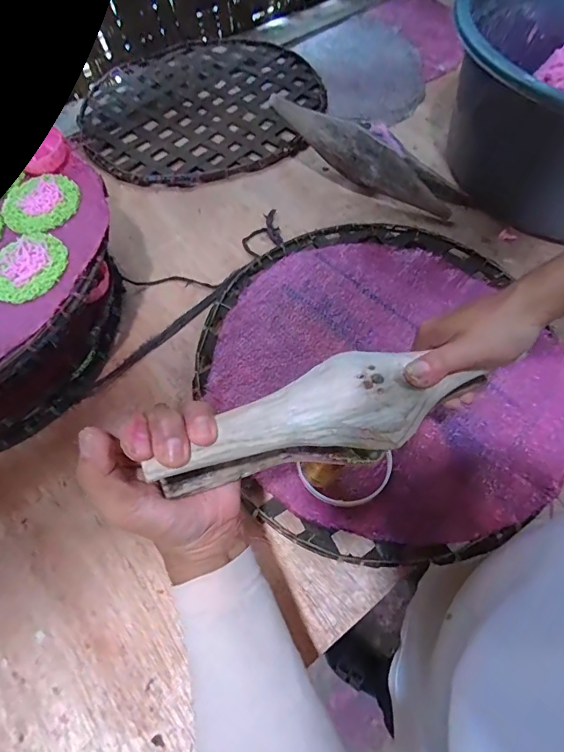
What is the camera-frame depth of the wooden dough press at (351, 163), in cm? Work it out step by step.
Edges: (274, 94), (446, 220)
True size parallel to the image plane ≈ 27.4 cm
Apparent size = √((446 − 274)² + (220 − 94)²) = 213 px
Focal length ≈ 420 px
Depth = focal length × true size / apparent size = 420 × 27.4 / 213 = 54.0 cm
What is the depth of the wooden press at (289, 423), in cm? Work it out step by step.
Edges: (138, 475), (483, 373)
True size parallel to the image plane ≈ 22.9 cm
Apparent size = √((483 − 138)² + (475 − 373)²) = 360 px
Depth = focal length × true size / apparent size = 420 × 22.9 / 360 = 26.7 cm
